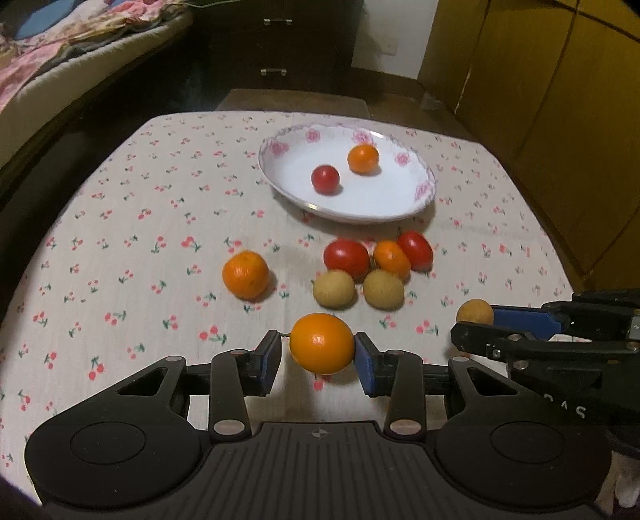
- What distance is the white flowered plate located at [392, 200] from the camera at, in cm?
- About 30.8 centimeters
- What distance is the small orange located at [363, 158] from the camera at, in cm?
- About 31.5 centimeters
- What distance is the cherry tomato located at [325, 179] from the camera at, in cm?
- About 28.5 centimeters
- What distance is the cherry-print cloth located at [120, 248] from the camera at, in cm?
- About 22.8 centimeters
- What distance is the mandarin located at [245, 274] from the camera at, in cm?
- About 20.5 centimeters
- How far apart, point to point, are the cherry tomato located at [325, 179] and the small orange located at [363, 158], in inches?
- About 2.5 inches
